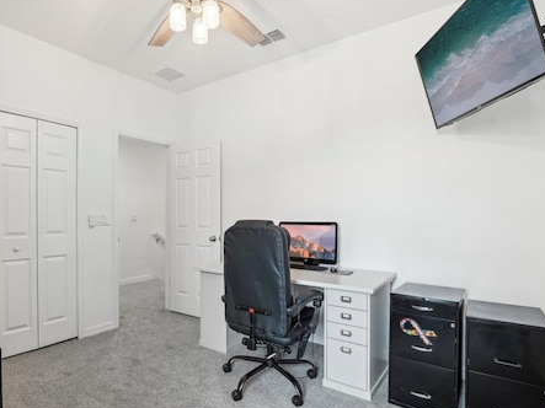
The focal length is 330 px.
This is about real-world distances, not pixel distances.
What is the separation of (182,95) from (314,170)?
2160 mm

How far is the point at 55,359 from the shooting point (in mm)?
2571

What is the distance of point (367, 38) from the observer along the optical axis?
3158mm

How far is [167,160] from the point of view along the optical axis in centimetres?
425

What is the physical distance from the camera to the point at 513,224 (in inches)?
101

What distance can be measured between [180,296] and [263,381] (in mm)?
1904

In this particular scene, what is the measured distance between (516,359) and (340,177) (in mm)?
1806

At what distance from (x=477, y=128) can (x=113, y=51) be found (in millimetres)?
3201

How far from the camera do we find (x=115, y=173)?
3495 millimetres

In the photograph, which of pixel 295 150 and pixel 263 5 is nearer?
pixel 263 5

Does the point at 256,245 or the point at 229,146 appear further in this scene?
the point at 229,146

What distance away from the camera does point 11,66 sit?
8.87 feet

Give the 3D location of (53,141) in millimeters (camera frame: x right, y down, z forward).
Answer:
(-2121, -602, 2992)

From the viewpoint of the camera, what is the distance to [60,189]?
3.02 meters

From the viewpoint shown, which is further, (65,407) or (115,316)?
(115,316)

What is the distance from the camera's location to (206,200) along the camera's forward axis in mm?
3944

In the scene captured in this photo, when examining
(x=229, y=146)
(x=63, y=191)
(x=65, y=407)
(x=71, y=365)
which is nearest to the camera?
(x=65, y=407)

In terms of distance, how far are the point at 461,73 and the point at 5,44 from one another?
11.4 ft

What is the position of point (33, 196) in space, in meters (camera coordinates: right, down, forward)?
(-2.20, -0.08, 2.80)

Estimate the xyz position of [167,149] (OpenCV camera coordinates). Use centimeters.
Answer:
(-138, -71, 425)

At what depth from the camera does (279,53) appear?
3.48 m

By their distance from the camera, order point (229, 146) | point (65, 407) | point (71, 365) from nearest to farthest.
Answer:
point (65, 407) < point (71, 365) < point (229, 146)

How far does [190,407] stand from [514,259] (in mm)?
2430
